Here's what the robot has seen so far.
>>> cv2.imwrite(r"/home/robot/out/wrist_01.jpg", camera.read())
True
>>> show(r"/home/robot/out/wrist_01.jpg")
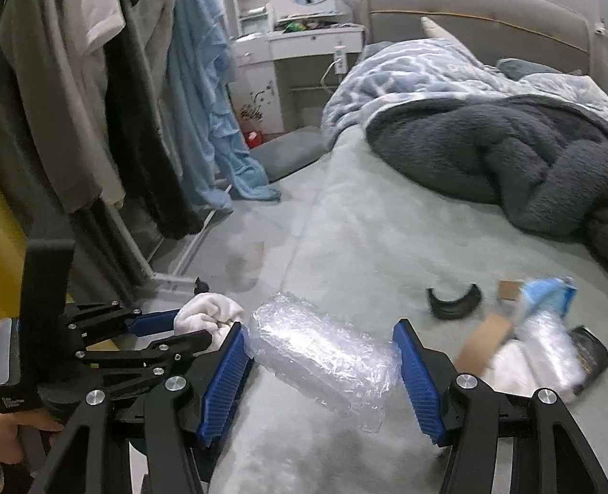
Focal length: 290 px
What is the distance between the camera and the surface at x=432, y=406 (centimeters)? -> 6.7
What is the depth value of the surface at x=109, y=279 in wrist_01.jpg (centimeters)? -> 77.7
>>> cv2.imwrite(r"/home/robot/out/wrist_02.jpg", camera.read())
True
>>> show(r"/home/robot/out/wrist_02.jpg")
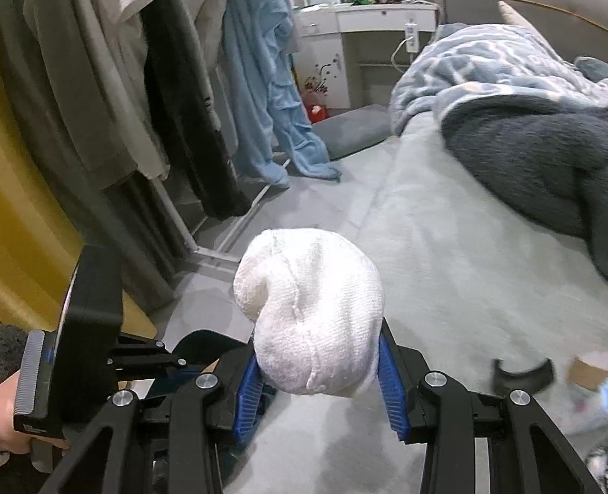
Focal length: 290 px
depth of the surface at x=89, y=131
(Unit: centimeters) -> 37.2
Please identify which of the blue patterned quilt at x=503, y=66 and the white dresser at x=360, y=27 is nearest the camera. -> blue patterned quilt
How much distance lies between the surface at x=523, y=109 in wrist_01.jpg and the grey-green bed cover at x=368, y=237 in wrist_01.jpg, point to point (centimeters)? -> 33.0
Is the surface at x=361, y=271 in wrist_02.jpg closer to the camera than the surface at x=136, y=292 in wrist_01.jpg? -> Yes.
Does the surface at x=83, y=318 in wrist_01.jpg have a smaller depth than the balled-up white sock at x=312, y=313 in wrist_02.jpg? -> No.
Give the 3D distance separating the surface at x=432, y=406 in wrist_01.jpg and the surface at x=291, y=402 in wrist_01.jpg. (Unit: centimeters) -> 16.4
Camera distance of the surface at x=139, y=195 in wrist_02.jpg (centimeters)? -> 76.0
